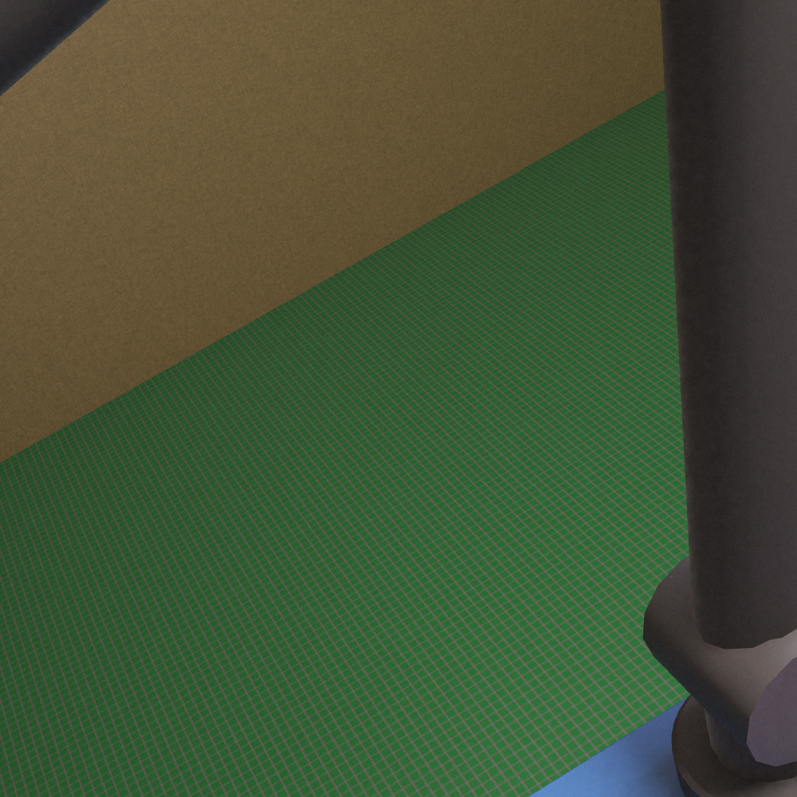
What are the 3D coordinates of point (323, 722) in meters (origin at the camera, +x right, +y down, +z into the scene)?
(-0.128, 0.551, 2.124)

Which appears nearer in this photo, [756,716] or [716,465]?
[716,465]

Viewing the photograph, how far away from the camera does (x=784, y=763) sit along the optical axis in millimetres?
777

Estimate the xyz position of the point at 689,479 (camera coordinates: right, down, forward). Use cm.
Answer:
(16.7, 4.6, 71.5)

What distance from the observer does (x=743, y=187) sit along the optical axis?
0.580 meters

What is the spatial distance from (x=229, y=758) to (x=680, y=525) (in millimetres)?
896

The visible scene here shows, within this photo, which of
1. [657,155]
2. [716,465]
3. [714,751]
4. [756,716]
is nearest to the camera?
[716,465]

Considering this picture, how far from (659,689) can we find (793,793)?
1.212 meters

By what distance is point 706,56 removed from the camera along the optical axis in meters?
0.551

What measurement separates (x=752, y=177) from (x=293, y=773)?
5.509 feet

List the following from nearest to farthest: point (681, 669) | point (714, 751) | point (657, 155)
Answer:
1. point (681, 669)
2. point (714, 751)
3. point (657, 155)

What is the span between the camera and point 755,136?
0.565 metres

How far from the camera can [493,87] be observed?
3339 mm

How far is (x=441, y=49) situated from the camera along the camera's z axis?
3.208m

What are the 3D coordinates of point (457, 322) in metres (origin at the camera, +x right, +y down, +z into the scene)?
(0.140, -0.182, 2.980)

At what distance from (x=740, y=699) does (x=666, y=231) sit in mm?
2424

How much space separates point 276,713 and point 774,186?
1757 millimetres

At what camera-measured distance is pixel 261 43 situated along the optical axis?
294.1 centimetres

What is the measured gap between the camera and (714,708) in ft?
2.527

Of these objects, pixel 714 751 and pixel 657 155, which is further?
pixel 657 155

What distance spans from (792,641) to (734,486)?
0.121 m

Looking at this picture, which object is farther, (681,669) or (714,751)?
(714,751)

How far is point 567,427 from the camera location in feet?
8.421
